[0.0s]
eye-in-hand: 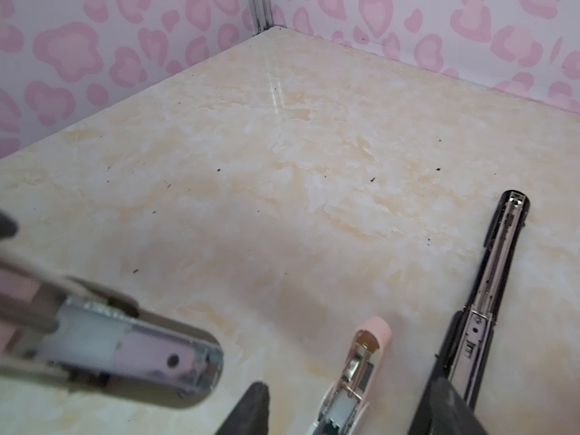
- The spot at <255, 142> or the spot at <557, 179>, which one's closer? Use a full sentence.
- Between the spot at <255, 142> and the spot at <557, 179>, the nearer to the camera turns out to be the spot at <557, 179>.
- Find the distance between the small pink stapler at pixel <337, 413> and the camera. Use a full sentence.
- From the lens, the small pink stapler at pixel <337, 413> is about 21.4 cm away.
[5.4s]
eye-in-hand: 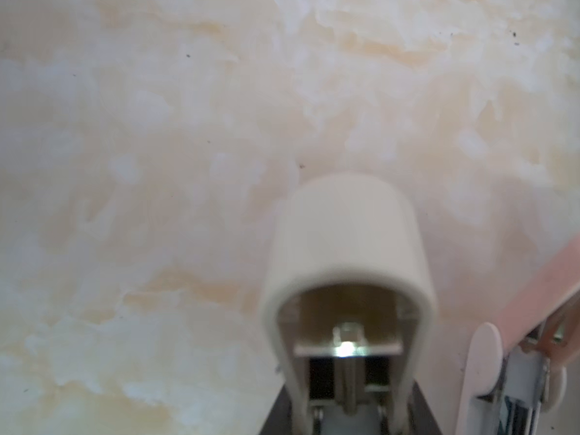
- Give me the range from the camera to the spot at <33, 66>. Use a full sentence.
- The image puts the spot at <33, 66> at a depth of 19.5 cm.
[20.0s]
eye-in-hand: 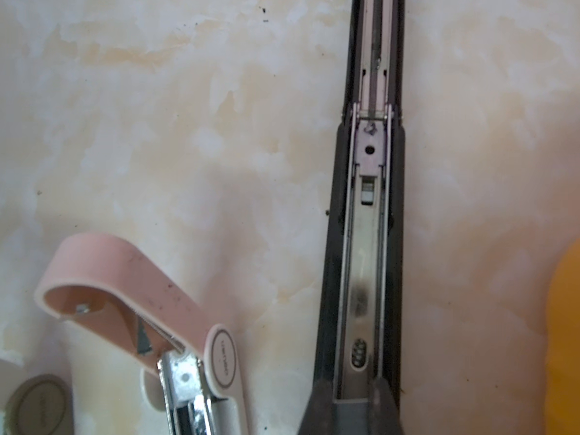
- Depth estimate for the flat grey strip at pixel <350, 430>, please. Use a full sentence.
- In this image, the depth of the flat grey strip at pixel <350, 430> is roughly 8.0 cm.
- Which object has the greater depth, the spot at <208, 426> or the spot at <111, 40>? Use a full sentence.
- Comparing the spot at <111, 40> and the spot at <208, 426>, the more distant object is the spot at <111, 40>.
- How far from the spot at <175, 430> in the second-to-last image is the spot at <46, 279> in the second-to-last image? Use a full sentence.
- As the crow flies, the spot at <46, 279> in the second-to-last image to the spot at <175, 430> in the second-to-last image is 8.5 cm.
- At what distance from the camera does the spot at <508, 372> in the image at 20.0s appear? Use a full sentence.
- The range from the camera to the spot at <508, 372> in the image at 20.0s is 12.2 cm.
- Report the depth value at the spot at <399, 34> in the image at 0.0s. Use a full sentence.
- As far as I can tell, the spot at <399, 34> in the image at 0.0s is 56.6 cm from the camera.
